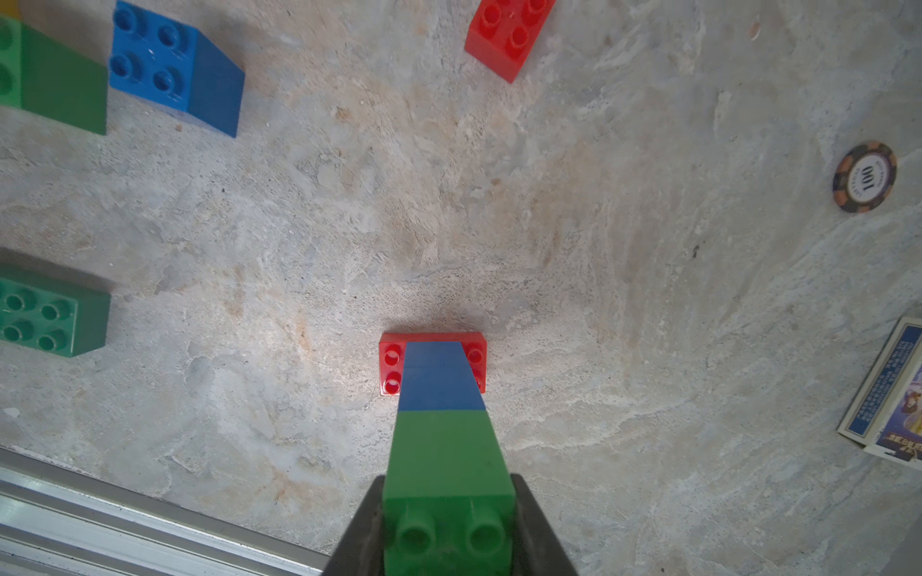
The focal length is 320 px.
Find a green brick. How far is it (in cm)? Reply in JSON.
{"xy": [449, 493], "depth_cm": 7.2}
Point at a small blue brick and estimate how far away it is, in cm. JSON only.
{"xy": [168, 65], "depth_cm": 13.0}
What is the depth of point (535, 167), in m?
0.18
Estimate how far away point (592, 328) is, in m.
0.21
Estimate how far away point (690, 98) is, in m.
0.18
